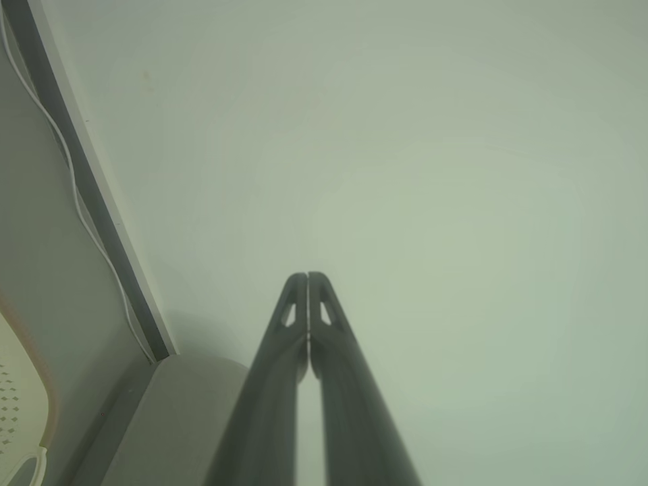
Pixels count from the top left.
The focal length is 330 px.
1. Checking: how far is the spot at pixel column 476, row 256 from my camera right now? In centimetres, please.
70.6 centimetres
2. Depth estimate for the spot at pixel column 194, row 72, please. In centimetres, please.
55.7 centimetres
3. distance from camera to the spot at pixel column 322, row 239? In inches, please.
27.8 inches
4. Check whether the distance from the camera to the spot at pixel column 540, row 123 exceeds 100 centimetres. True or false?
false
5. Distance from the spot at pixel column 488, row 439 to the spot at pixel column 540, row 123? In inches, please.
37.2 inches
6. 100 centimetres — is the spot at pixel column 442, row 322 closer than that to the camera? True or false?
true
